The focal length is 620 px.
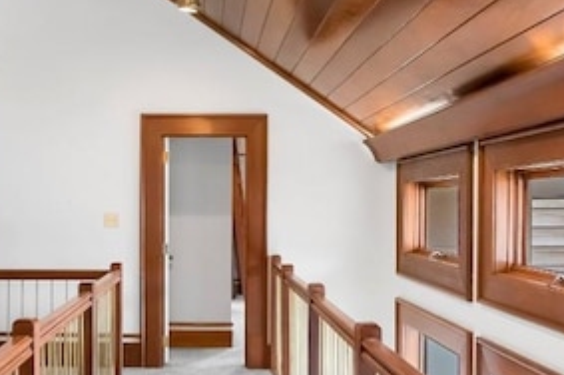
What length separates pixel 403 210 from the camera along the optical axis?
475 centimetres

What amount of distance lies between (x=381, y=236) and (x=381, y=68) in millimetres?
1956

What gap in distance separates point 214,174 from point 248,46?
5.24ft

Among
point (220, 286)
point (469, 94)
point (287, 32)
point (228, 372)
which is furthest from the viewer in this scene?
point (220, 286)

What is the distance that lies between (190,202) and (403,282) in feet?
7.74

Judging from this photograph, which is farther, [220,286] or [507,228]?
[220,286]

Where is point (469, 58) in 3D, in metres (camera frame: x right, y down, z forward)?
(0.78, -0.54, 2.80)

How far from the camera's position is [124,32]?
5070mm

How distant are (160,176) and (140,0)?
1.46 meters

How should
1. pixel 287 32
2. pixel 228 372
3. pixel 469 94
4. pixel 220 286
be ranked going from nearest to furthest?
pixel 469 94 → pixel 287 32 → pixel 228 372 → pixel 220 286

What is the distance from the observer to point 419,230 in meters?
4.73

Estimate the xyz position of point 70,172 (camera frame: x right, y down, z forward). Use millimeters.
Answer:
(-1773, -125, 5025)

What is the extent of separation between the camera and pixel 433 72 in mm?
3157

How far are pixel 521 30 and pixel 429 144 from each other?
155 cm

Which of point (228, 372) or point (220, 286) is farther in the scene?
point (220, 286)

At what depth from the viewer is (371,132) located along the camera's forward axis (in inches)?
197

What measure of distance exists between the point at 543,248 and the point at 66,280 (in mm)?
3272

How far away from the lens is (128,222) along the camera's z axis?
505 cm

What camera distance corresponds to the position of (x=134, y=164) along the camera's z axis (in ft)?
16.6

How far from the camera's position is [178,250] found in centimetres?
606

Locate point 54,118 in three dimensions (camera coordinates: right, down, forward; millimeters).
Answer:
(-1901, -573, 5008)

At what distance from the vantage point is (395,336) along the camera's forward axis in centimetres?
487

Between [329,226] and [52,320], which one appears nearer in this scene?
[52,320]
